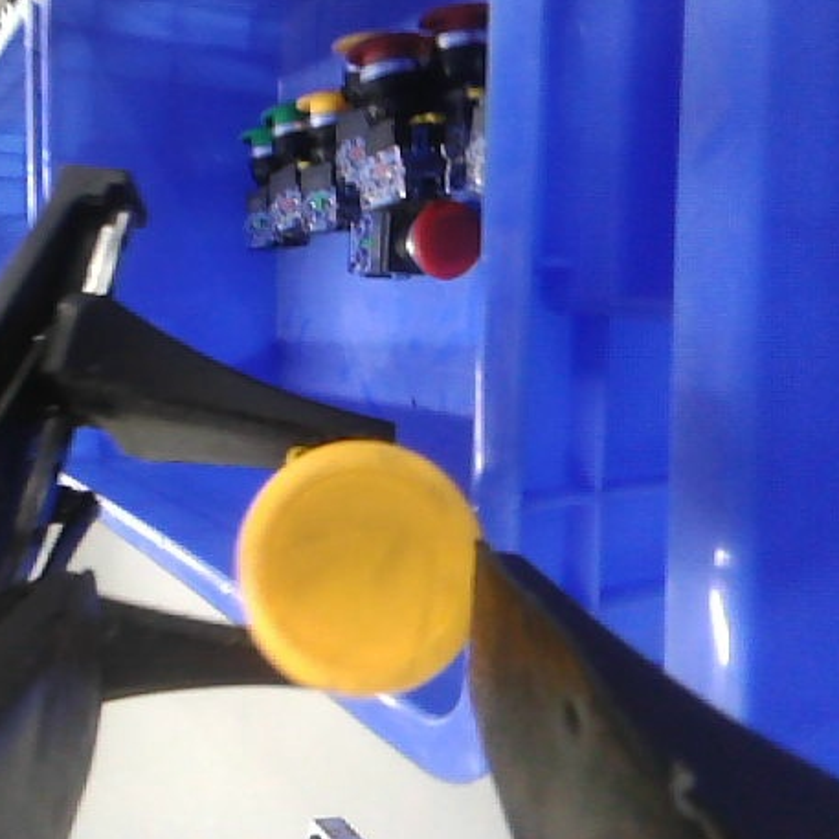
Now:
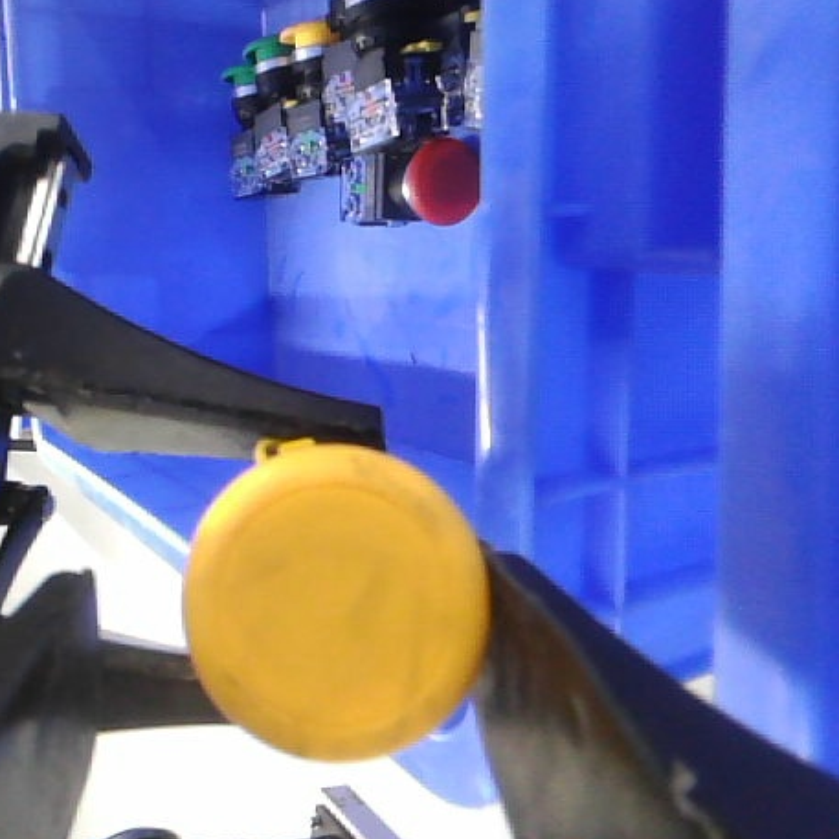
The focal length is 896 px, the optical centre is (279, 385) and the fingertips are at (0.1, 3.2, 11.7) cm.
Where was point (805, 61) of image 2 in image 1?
[738, 145]
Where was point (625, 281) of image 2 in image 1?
[601, 326]
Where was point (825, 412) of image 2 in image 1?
[753, 429]
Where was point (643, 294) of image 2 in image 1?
[616, 337]
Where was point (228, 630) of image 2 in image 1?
[277, 586]
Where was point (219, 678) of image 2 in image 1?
[268, 624]
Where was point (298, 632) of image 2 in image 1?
[328, 583]
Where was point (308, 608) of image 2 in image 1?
[337, 565]
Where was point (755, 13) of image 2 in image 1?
[700, 108]
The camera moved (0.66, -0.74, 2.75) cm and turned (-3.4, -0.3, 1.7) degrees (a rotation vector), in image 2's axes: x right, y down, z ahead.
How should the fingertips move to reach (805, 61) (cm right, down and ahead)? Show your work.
In image 1: (738, 145)
Lens distortion: small
With the camera's turn undone = (738, 145) rotated by (3.4, 0.3, -1.7) degrees = (744, 72)
Shift in x = 744 − 805 = -61 px
Pixels from centre = 744 − 279 = 465 px
Depth = (focal length × move right − pixels from centre × move ahead) / shift = (896 × 0.66 − 465 × 2.75) / (-61) = (591.36 − 1278.75) / (-61) = -687.39 / (-61) = 11.3 cm
Right of the camera = (x − centre x) × depth / focal length = (805 − 279) × 11.3 / 896 = 6.6 cm
Down from the camera = (y − centre y) × depth / focal length = (61 − 385) × 11.3 / 896 = -4.1 cm
From the fingertips = (right, down, depth) − fingertips = (6.6, -4.1, 11.3) − (0.1, 3.2, 11.7) = (6.5, -7.3, -0.4) cm
If I closed now, would that point be between the fingertips? no
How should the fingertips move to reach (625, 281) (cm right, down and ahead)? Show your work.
In image 1: (601, 326)
Lens distortion: small
With the camera's turn undone = (601, 326) rotated by (3.4, 0.3, -1.7) degrees = (606, 262)
Shift in x = 606 − 625 = -19 px
Pixels from centre = 606 − 279 = 327 px
Depth = (focal length × move right − pixels from centre × move ahead) / shift = (896 × 0.66 − 327 × 2.75) / (-19) = (591.36 − 899.25) / (-19) = -307.89 / (-19) = 16.2 cm
Right of the camera = (x − centre x) × depth / focal length = (625 − 279) × 16.2 / 896 = 6.3 cm
Down from the camera = (y − centre y) × depth / focal length = (281 − 385) × 16.2 / 896 = -1.9 cm
From the fingertips = (right, down, depth) − fingertips = (6.3, -1.9, 16.2) − (0.1, 3.2, 11.7) = (6.2, -5.1, 4.5) cm
If I closed now, would that point be between the fingertips? no
